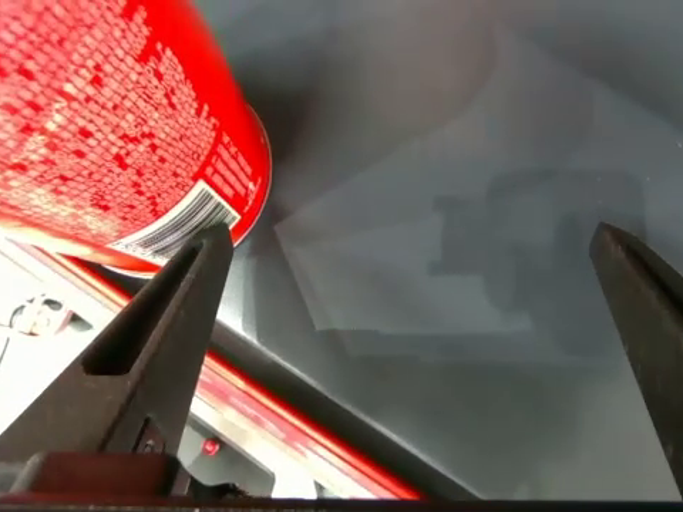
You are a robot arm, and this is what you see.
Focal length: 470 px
### please estimate depth for pixel (420,63)
Measure in cm.
about 16.2 cm

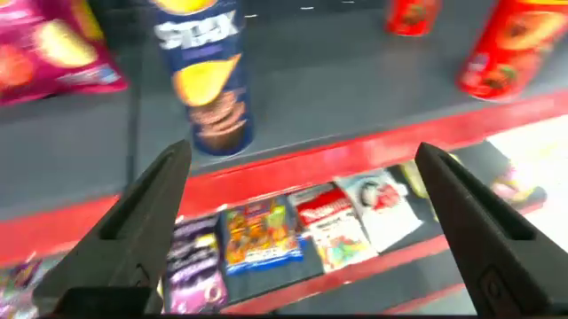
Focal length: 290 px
### please estimate depth for pixel (346,237)
Measure in cm.
about 63.9 cm

